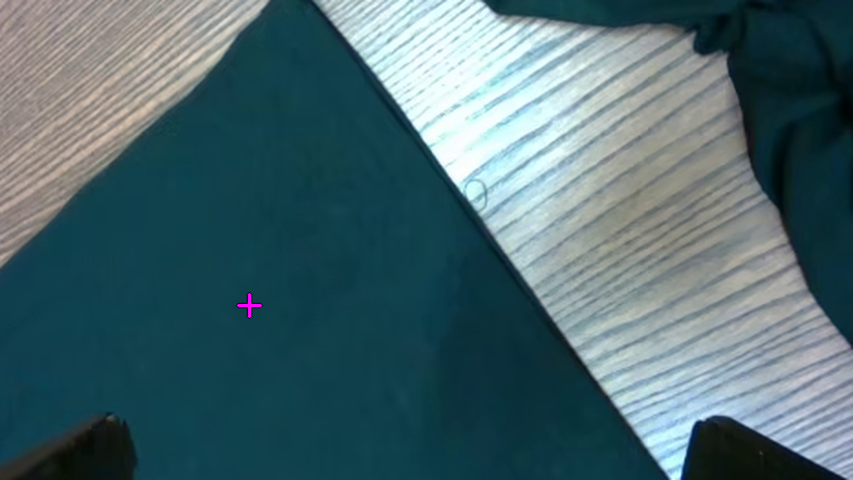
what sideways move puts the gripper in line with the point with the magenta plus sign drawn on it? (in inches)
3.3 to the left
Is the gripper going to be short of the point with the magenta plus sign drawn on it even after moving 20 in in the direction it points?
No.
